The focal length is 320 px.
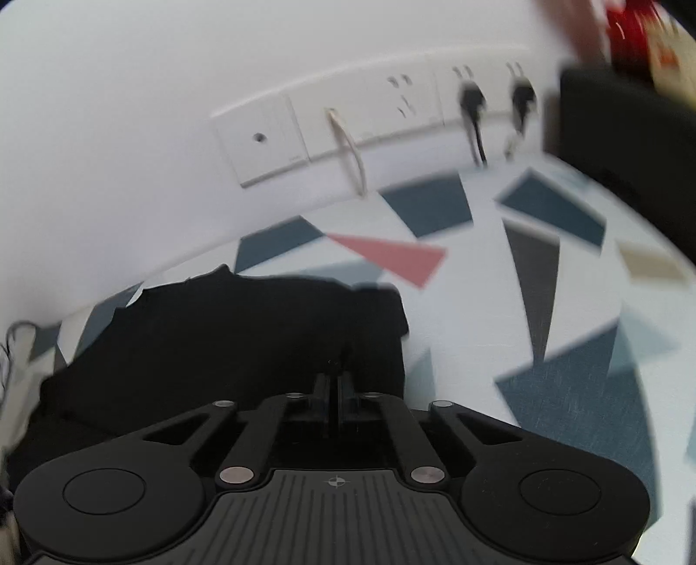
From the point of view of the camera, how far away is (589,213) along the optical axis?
0.255 metres

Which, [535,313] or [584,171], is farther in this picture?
[584,171]

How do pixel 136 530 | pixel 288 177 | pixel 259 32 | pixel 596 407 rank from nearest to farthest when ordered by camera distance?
pixel 136 530
pixel 596 407
pixel 259 32
pixel 288 177

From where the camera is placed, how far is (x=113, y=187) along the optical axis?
0.313m

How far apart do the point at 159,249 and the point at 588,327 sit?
474 millimetres

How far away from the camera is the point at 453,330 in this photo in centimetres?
21.7

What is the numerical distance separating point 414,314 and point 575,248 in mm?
169

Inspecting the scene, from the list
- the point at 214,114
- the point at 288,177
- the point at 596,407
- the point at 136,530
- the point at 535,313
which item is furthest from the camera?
the point at 288,177

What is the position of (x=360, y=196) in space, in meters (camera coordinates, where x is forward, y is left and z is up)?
(0.381, -0.033, 0.132)

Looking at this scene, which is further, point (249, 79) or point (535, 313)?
point (249, 79)

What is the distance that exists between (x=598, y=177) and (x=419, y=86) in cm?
25.4

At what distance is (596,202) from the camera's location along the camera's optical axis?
0.862 ft

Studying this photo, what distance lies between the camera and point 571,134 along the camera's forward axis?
0.972 ft

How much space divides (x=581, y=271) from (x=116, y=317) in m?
0.503

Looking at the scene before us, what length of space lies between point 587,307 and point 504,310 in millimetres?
72

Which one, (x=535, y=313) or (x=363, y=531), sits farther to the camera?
(x=535, y=313)

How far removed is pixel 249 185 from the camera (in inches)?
13.97

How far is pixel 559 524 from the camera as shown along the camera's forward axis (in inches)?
1.38

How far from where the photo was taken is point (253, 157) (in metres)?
0.332

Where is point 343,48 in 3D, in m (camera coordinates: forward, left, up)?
(0.265, -0.010, 0.270)

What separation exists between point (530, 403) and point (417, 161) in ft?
1.031

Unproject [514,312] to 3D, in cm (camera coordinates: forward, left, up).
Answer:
(21.0, -13.1, -0.7)

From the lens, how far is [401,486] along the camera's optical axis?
53 mm
